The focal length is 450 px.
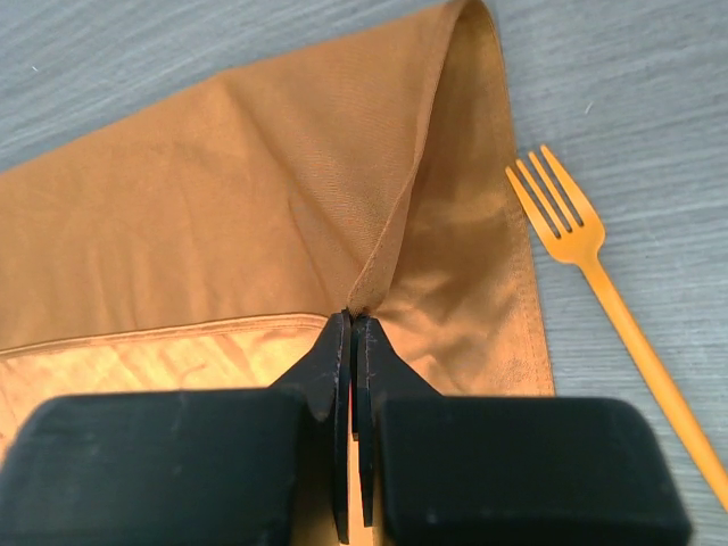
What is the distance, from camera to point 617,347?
18.0cm

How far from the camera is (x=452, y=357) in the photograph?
8.21 inches

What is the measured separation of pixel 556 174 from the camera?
0.176m

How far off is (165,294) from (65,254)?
0.097 metres

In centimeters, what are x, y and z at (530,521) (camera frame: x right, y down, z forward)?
(1.1, 1.6, 2.9)

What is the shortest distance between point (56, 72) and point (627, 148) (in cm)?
33.4

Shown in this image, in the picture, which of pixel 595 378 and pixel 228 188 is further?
pixel 228 188

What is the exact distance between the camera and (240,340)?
0.257 metres

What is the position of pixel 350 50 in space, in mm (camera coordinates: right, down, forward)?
(-7, -101, 203)

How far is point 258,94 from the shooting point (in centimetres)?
22.3

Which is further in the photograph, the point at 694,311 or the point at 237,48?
the point at 237,48

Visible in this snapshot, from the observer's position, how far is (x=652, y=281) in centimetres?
17.1

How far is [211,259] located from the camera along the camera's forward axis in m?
0.256

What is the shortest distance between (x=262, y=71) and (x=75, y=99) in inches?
5.84

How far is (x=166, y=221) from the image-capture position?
0.868 ft

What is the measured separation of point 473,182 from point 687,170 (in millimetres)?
77

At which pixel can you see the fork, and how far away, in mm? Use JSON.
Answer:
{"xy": [592, 256], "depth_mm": 175}

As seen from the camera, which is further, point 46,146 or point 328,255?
point 46,146
